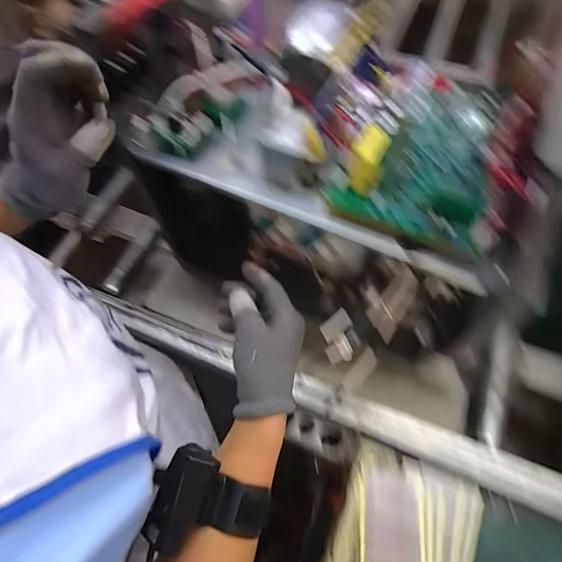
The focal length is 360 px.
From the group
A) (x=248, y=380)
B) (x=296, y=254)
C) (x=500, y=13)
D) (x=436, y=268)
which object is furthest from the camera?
(x=500, y=13)

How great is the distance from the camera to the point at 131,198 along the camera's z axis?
1054mm

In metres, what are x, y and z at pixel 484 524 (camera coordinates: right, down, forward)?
(0.292, 0.350, 0.514)

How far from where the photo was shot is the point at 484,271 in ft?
1.191

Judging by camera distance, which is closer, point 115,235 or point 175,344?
point 175,344

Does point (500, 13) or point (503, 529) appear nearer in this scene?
point (503, 529)

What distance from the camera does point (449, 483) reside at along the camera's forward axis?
52.0cm

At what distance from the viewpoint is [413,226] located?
381 millimetres

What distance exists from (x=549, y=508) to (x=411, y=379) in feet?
0.827

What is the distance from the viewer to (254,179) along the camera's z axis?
439mm

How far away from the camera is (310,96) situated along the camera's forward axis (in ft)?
1.321

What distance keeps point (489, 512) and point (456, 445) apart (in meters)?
0.094

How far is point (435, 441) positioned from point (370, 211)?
407mm

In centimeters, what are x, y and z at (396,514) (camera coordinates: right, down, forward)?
(16.2, 32.8, 50.3)

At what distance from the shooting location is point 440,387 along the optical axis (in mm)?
611

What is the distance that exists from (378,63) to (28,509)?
0.510 meters

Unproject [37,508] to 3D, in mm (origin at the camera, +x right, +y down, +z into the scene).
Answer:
(-108, 101, 159)

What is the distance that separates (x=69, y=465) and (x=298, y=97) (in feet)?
1.301

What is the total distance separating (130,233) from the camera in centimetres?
109.2

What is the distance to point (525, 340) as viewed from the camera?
2.884 ft

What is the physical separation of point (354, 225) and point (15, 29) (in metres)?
1.480

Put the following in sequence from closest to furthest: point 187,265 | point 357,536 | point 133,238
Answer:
point 357,536, point 187,265, point 133,238
